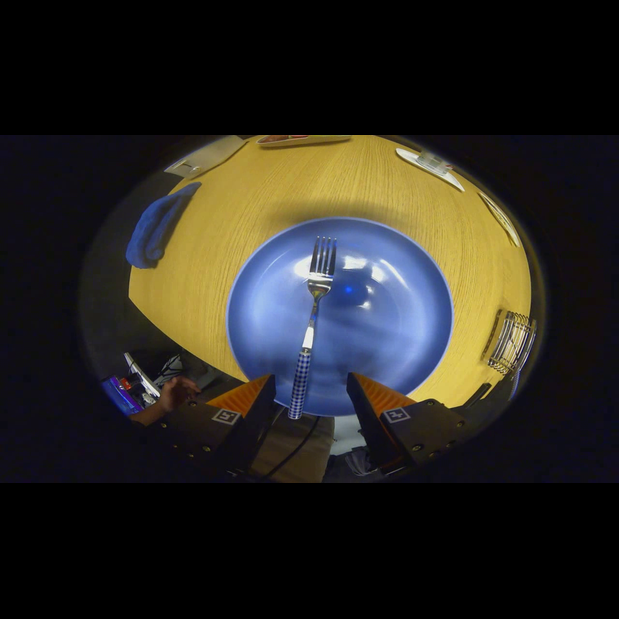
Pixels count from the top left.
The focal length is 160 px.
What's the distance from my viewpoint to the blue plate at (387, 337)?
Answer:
0.144 meters
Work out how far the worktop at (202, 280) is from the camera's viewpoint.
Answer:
0.169 meters
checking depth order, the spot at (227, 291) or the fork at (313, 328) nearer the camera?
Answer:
the fork at (313, 328)
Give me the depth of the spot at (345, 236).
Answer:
0.117 meters
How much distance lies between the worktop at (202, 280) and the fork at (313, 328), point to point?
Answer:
0.164 meters
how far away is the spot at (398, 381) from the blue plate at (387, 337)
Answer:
0.057 meters
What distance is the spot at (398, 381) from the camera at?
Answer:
0.136 meters
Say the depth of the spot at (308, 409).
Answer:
0.139 meters
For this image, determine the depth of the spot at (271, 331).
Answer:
0.154 meters
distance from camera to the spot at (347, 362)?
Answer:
0.154 meters
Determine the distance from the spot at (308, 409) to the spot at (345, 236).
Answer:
0.193 meters
